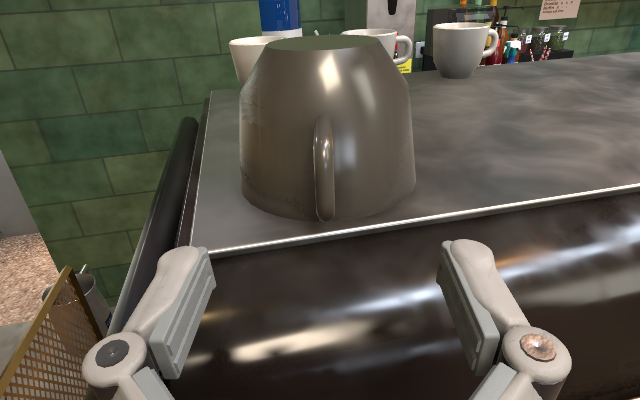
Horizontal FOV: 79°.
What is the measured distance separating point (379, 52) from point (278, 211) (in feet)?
0.309

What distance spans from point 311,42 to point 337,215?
9.2 centimetres

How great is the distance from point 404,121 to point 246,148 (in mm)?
84

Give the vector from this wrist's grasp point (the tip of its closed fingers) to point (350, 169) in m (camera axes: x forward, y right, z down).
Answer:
(0.069, 0.013, -0.034)

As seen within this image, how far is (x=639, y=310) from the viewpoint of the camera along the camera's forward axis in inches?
7.04

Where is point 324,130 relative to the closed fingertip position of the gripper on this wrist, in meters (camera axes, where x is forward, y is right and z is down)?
(0.043, 0.001, -0.048)

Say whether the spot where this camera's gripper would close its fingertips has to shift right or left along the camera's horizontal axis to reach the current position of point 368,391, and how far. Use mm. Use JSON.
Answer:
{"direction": "right", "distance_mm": 19}

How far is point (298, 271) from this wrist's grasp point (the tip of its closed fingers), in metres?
0.062

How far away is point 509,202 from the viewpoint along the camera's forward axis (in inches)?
8.11

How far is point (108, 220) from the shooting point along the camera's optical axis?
1346 millimetres

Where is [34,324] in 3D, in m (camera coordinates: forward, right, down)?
(0.339, -0.248, 0.108)

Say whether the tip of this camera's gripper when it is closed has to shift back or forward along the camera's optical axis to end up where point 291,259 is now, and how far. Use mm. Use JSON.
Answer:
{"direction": "forward", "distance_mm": 65}

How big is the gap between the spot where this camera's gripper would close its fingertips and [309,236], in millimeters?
69

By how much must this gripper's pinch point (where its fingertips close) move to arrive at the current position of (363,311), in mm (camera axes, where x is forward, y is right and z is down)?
(46, 17, 28)

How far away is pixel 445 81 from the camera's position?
1.470ft

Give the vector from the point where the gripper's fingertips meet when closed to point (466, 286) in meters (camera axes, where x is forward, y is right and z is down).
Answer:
(-0.021, 0.035, 0.002)

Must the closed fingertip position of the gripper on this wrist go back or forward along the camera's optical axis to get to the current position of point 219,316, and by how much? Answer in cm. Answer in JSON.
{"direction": "forward", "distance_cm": 4.2}

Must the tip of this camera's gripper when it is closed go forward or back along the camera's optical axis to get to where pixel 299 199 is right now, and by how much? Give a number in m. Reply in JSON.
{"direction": "forward", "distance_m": 0.076}

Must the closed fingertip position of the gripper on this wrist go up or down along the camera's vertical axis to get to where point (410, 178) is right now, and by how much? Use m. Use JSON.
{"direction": "up", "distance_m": 0.031}

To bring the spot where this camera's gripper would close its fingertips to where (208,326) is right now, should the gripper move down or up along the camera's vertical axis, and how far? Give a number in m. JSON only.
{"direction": "down", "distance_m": 0.032}
